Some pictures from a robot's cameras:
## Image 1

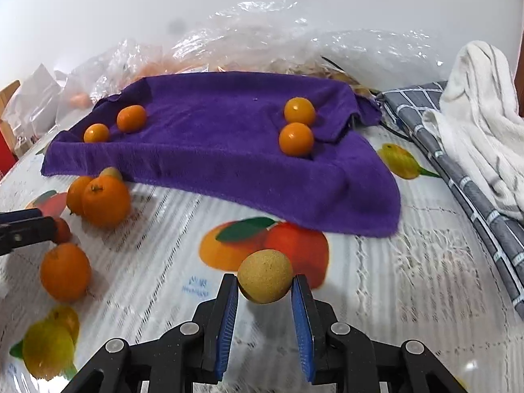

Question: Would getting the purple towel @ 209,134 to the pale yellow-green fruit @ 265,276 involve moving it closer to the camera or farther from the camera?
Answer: closer

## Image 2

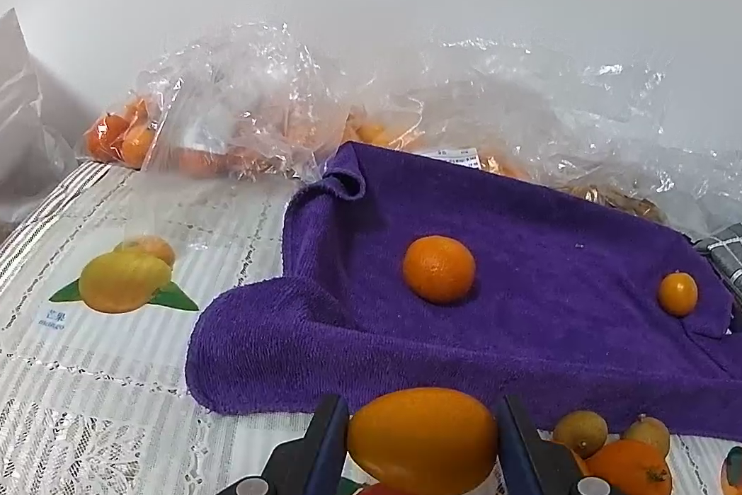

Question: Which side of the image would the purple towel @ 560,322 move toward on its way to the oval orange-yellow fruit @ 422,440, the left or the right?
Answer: left

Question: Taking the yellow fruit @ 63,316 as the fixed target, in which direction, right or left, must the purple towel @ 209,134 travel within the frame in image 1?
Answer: left

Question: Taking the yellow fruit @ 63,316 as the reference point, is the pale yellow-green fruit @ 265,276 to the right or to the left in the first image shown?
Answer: right

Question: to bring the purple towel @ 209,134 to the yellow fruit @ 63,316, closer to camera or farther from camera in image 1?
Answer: closer

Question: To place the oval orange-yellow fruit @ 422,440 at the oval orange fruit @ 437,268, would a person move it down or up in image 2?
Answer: up

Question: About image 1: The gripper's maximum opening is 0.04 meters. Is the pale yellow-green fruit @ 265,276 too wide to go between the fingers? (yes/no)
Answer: No

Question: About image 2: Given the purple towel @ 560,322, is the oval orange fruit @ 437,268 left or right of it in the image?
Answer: left

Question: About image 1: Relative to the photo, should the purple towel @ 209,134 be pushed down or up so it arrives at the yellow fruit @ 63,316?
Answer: down

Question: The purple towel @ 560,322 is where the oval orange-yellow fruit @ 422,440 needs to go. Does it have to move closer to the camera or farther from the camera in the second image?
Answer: farther

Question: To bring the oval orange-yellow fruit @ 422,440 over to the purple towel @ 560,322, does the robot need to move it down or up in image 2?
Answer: up

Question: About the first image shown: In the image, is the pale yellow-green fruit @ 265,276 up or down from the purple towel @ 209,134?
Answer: down

